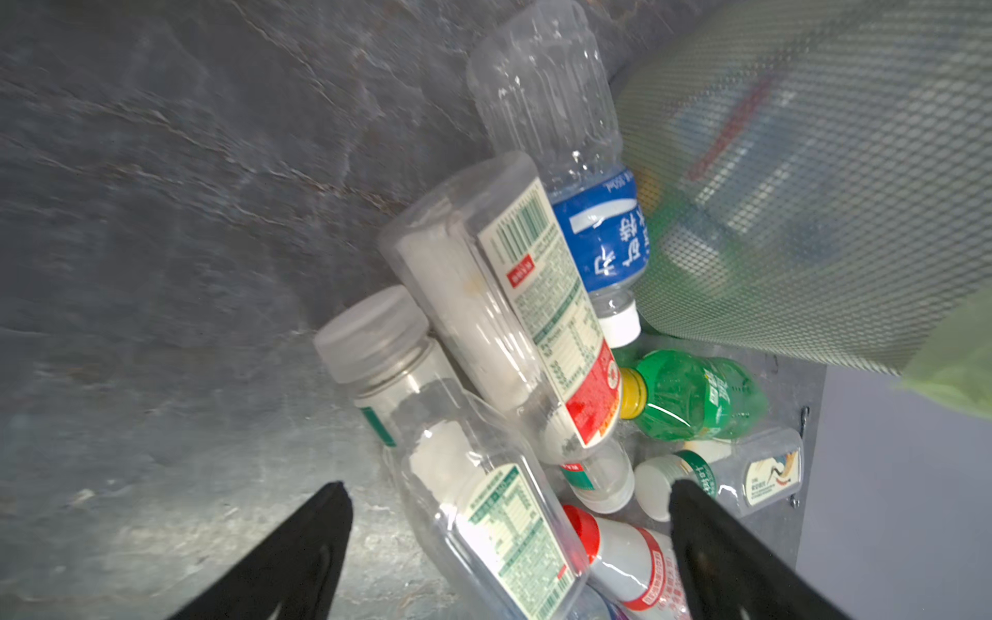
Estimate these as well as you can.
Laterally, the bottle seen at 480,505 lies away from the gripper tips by 8 mm to the left.
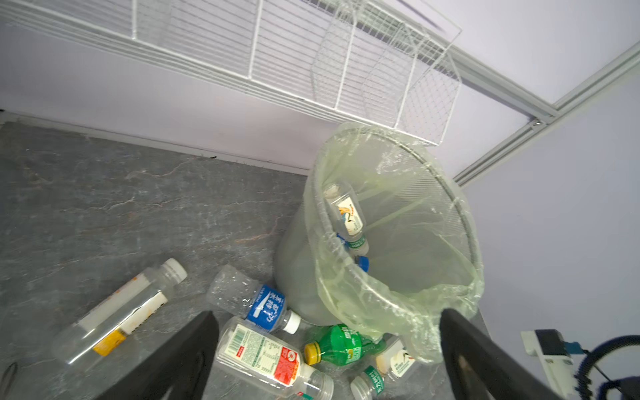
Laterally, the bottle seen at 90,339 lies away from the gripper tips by 291 mm to the left.
